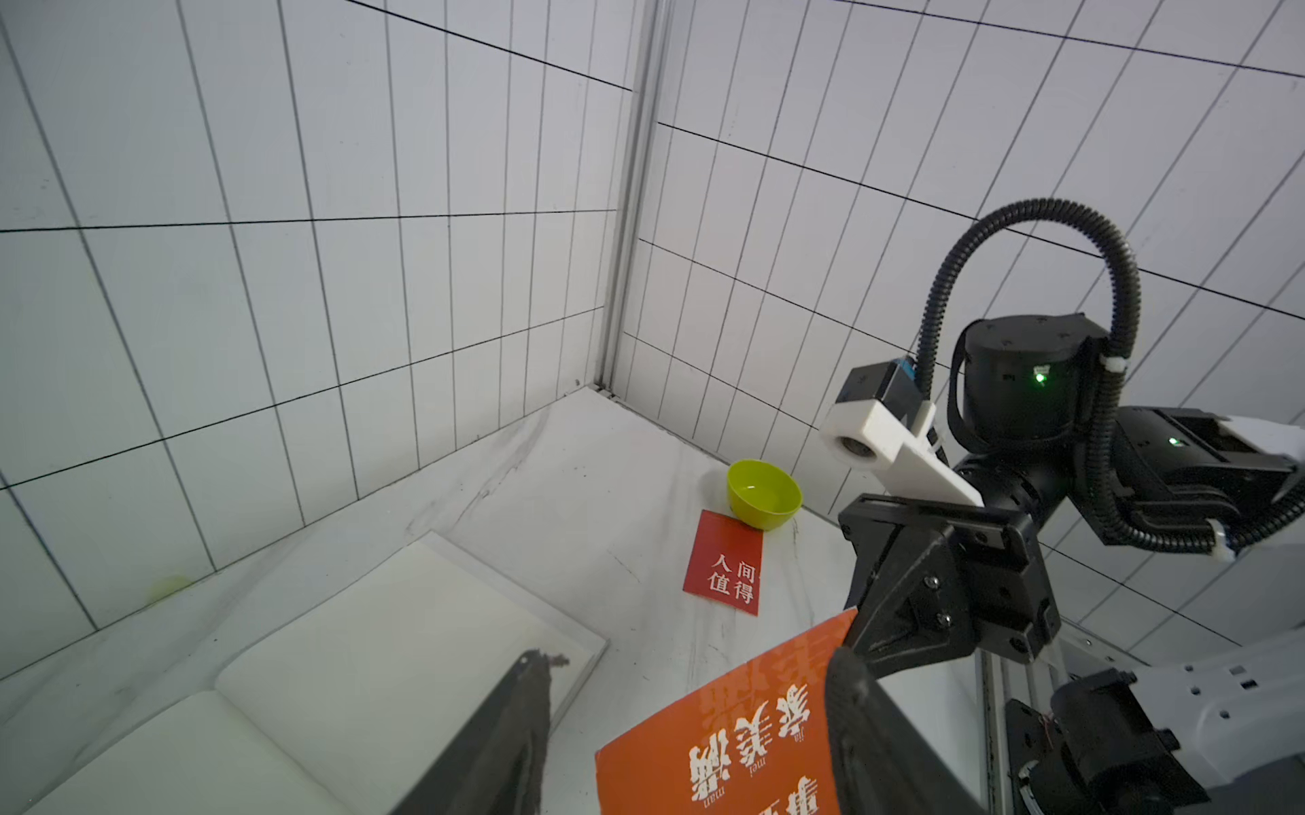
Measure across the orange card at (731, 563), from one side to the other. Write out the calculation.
Actual size ≈ 9.1 cm
Opposite edges: (691, 553), (760, 570)
Apparent size = sqrt((760 - 691)^2 + (570 - 553)^2) = 71 px
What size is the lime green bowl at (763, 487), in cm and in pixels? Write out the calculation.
Actual size ≈ 11.2 cm
Opposite edges: (728, 470), (791, 517)
Apparent size = sqrt((791 - 728)^2 + (517 - 470)^2) = 79 px
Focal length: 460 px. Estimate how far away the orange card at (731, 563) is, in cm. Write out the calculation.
Depth = focal length * actual size / apparent size = 460 * 9.1 / 71 = 59.0 cm
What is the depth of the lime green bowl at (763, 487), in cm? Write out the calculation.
Depth = focal length * actual size / apparent size = 460 * 11.2 / 79 = 65.2 cm
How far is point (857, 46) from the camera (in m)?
0.56
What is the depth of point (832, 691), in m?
0.09
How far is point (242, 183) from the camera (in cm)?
36.1
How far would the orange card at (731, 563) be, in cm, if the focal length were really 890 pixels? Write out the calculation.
Depth = focal length * actual size / apparent size = 890 * 9.1 / 71 = 114.1 cm
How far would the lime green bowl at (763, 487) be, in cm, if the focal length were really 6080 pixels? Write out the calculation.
Depth = focal length * actual size / apparent size = 6080 * 11.2 / 79 = 862.0 cm
